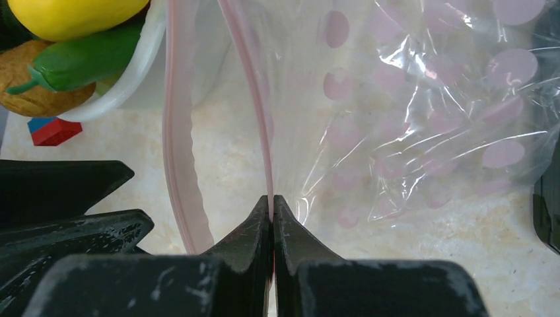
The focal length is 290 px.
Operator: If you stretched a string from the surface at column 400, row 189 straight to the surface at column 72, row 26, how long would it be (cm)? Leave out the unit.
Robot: 30.8
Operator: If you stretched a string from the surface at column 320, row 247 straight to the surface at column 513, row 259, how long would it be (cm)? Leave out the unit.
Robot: 28.6
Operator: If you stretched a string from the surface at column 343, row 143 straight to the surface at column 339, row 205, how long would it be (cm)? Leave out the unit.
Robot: 6.8
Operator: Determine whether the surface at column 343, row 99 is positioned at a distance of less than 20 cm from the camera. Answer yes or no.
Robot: No.
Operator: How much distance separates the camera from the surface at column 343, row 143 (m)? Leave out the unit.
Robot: 0.309
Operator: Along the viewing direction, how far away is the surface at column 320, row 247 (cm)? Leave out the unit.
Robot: 8.4
